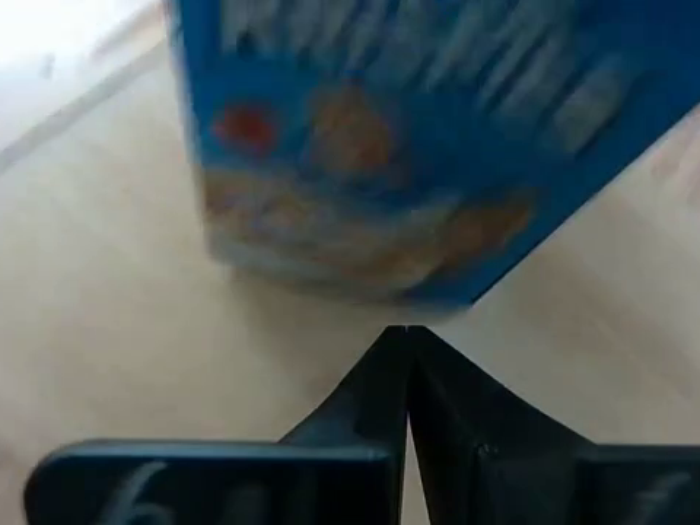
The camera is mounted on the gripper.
Query: Please report the distance between the lens and the spot at (201, 369). I need it in m.
Result: Approximately 0.13 m
Query: Give an estimate of the distance between the spot at (603, 206) and the spot at (569, 339). I need it in m.
Result: Approximately 0.05 m
Query: Find the depth of the spot at (675, 250). I need it in m.
Result: Approximately 0.16 m
Query: Depth of the spot at (569, 339) minus depth of the spot at (484, 464)? I need it in m.
Result: Approximately 0.09 m
Query: Guess how far the spot at (603, 206) is from the lens. I need it in m.
Result: Approximately 0.17 m
